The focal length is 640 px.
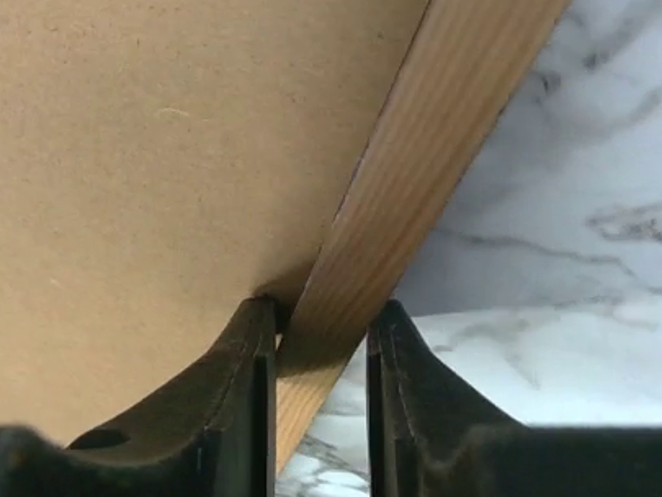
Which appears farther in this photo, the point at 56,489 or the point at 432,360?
the point at 432,360

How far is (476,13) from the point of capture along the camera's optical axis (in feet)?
0.28

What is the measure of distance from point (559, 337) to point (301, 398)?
0.06 m

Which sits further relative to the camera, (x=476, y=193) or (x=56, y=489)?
(x=476, y=193)

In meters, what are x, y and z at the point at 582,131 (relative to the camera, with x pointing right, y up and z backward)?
(0.043, 0.020, -0.108)

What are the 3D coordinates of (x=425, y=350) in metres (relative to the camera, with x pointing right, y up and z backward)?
(0.016, -0.017, -0.108)

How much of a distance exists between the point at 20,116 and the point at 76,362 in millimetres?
87

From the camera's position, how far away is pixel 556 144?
0.366 feet

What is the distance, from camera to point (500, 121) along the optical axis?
0.365ft

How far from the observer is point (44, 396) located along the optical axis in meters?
0.21

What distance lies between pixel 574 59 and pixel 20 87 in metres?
0.10

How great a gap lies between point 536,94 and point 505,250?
37 millimetres

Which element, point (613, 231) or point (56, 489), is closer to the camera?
point (56, 489)

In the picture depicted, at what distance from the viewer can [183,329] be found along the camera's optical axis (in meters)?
0.17

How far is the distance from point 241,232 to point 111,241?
0.109 ft

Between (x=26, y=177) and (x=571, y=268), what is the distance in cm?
11.7

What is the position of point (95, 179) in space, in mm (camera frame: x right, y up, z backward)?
(-49, 15, -135)

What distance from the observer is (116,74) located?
4.56 inches

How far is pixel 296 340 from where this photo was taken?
144 mm

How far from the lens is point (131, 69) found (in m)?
0.11

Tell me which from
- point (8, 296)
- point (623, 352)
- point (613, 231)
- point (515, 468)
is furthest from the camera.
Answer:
point (8, 296)

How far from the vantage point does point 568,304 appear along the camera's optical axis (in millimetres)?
137

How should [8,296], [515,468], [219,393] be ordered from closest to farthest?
1. [515,468]
2. [219,393]
3. [8,296]
